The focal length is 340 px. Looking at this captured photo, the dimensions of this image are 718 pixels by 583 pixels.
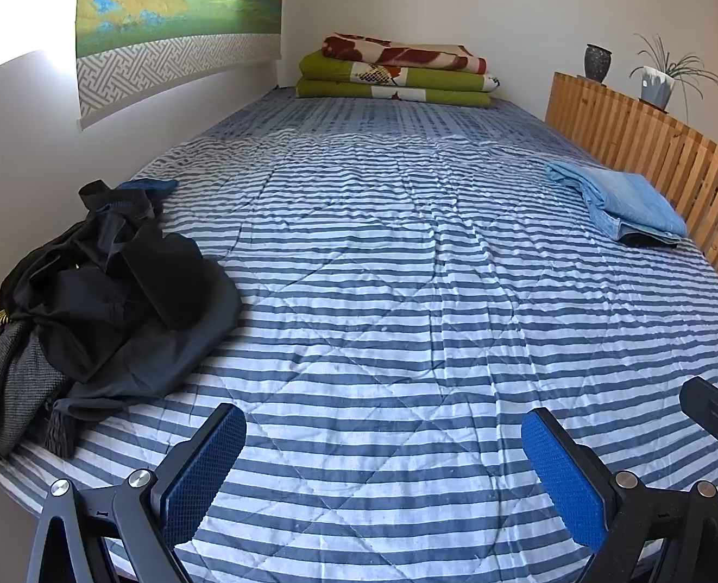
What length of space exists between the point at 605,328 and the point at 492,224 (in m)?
0.261

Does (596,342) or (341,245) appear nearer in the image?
(596,342)

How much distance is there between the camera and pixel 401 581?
17.7 cm

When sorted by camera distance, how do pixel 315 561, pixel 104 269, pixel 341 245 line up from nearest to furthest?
pixel 315 561, pixel 104 269, pixel 341 245

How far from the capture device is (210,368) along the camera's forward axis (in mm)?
323

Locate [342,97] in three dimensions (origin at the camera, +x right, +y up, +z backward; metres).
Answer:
(-0.092, 0.908, -1.379)

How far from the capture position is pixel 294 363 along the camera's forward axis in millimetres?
331

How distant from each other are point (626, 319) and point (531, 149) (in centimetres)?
73.9

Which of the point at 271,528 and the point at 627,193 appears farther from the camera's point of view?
the point at 627,193

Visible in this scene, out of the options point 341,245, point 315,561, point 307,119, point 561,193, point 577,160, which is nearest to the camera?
point 315,561

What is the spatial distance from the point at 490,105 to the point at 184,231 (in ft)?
4.686

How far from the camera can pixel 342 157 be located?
73.7cm

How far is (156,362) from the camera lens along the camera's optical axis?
29.5 cm

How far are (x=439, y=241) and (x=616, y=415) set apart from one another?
342mm

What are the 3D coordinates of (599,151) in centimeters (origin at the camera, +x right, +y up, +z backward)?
(89.2, 55.1, -93.9)

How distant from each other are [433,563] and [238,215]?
0.570m

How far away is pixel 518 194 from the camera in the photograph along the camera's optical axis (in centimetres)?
61.9

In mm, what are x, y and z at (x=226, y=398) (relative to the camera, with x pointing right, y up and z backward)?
(-131, -102, -296)

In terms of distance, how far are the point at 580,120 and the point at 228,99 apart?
1.470 metres

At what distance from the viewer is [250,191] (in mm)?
623

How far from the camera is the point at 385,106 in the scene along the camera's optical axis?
4.013 feet

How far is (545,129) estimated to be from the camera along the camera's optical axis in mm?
1134

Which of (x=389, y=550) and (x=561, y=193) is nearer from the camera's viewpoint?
(x=389, y=550)
